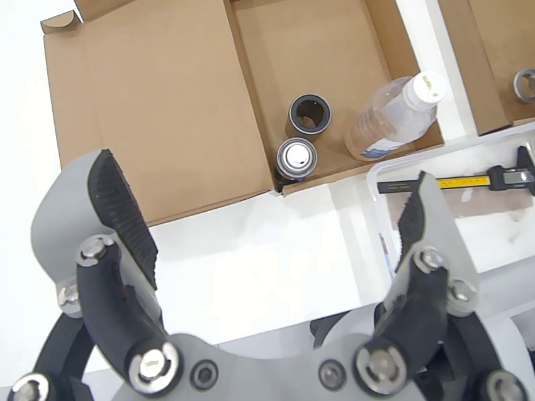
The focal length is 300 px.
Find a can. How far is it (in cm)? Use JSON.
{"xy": [296, 159], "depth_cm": 31.9}
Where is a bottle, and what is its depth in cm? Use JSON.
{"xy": [402, 110], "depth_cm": 27.7}
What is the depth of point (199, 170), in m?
0.36
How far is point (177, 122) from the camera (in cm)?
37.6
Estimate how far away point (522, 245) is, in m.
0.42
